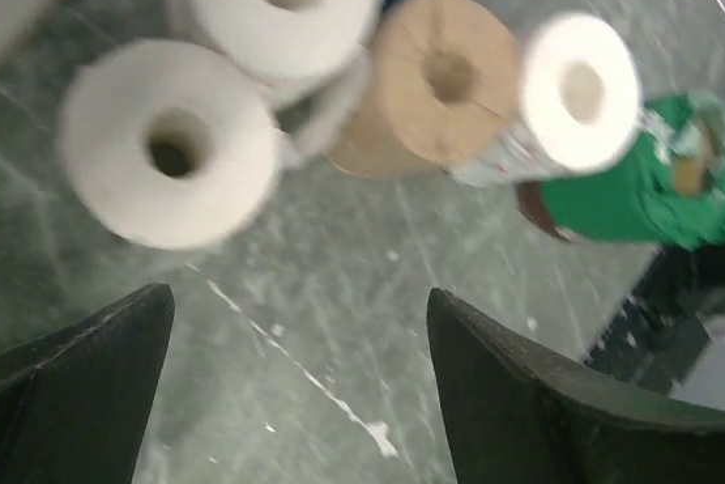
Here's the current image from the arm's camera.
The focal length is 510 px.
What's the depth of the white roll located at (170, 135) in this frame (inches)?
11.2
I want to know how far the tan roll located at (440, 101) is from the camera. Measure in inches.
12.5
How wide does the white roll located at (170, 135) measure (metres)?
0.107
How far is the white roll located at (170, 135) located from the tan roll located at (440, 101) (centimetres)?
16.4
